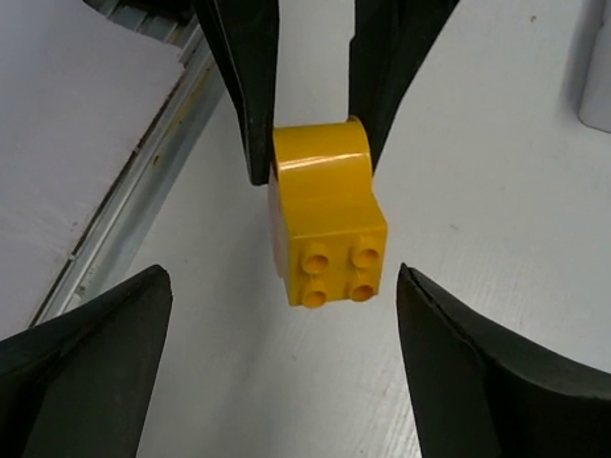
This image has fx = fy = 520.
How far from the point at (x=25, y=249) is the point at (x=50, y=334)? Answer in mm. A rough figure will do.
Around 321 millimeters, point to point.

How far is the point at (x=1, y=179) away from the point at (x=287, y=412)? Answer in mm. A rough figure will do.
276 millimeters

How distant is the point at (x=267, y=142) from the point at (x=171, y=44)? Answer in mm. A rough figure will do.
About 296 millimeters.

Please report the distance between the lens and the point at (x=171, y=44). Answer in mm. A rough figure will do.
Looks like 427 millimeters.

